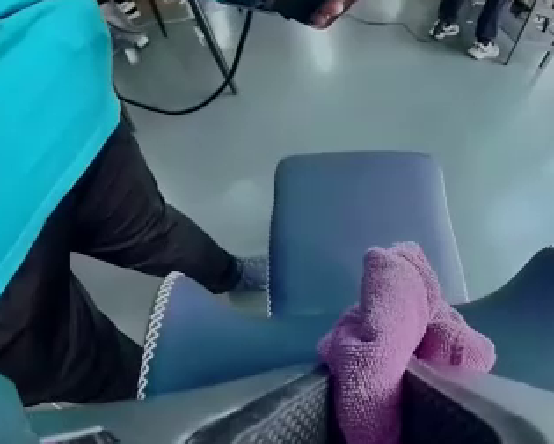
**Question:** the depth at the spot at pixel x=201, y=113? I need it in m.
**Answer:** Close to 1.514 m.

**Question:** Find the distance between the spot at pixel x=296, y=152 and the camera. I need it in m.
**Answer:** Close to 1.239 m.

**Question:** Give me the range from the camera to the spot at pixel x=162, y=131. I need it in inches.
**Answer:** That's 60.3 in.

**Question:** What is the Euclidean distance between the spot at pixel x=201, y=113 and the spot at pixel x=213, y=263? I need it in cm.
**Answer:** Approximately 104.7 cm.

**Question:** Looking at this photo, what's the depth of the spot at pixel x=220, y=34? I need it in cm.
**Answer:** It's about 190.3 cm away.

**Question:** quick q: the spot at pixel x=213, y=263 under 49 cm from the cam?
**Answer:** nope

